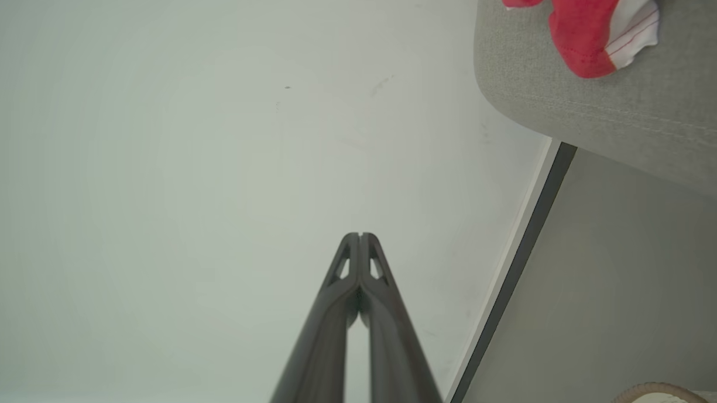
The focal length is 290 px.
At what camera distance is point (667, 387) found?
275mm

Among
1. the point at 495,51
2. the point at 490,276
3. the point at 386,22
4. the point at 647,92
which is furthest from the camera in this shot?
the point at 490,276

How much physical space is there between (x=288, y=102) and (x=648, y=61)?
0.487 metres

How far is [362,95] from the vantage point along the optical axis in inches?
20.30

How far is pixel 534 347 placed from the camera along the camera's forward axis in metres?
0.663

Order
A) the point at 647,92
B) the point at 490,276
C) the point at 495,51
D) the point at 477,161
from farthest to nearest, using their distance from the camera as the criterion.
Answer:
the point at 490,276, the point at 477,161, the point at 495,51, the point at 647,92

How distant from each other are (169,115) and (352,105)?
342mm

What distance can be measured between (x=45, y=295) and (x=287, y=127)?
75.5cm

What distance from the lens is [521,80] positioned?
10.56 inches

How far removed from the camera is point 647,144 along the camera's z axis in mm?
169

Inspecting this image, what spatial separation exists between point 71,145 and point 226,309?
0.462 meters

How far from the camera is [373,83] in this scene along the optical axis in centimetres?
50.7

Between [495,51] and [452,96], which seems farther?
[452,96]

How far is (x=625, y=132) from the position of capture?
0.588ft

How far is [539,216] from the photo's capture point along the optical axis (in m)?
0.629

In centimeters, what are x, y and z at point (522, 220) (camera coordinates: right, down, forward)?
(37.2, 4.3, 63.7)

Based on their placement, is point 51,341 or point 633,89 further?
point 51,341

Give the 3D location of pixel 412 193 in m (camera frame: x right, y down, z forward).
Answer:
(0.115, -0.017, 0.604)

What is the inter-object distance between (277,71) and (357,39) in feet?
0.488

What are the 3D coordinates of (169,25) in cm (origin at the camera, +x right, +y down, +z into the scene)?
(-31.5, -29.4, 46.0)

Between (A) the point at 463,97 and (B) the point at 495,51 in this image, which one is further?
(A) the point at 463,97

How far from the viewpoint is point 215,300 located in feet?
2.214

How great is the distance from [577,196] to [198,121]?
30.12 inches
